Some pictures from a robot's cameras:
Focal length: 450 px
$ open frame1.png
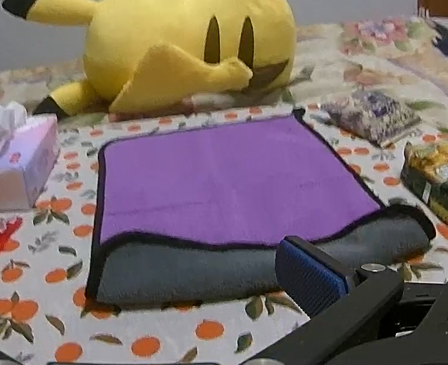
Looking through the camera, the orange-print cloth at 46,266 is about 38 cm away.
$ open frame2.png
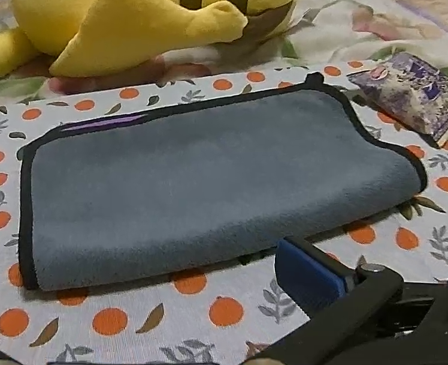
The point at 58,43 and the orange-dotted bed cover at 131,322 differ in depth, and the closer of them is the orange-dotted bed cover at 131,322.
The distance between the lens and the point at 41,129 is 40 cm.
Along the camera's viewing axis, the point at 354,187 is 31 cm out.
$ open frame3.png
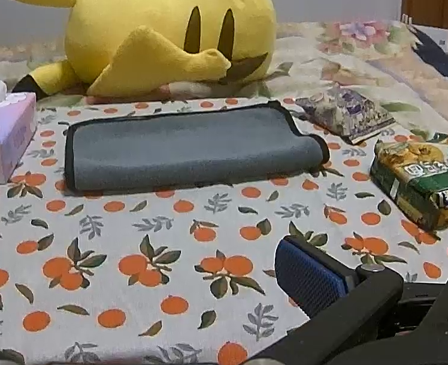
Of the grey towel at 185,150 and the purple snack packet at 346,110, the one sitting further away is the purple snack packet.
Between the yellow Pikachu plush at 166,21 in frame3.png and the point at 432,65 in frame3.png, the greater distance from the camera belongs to the point at 432,65 in frame3.png.
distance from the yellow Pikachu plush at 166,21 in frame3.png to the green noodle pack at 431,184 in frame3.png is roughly 50 cm
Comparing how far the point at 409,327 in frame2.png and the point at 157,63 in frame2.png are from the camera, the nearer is the point at 409,327 in frame2.png.
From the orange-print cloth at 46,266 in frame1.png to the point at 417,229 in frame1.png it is 33 cm.
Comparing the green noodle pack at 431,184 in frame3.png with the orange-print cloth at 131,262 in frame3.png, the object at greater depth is the green noodle pack.
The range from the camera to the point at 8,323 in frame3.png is 29 cm.
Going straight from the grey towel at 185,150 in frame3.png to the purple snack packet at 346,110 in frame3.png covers 25 cm.
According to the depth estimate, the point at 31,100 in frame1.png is 83 cm from the camera.
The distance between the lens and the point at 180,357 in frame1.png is 30 cm.
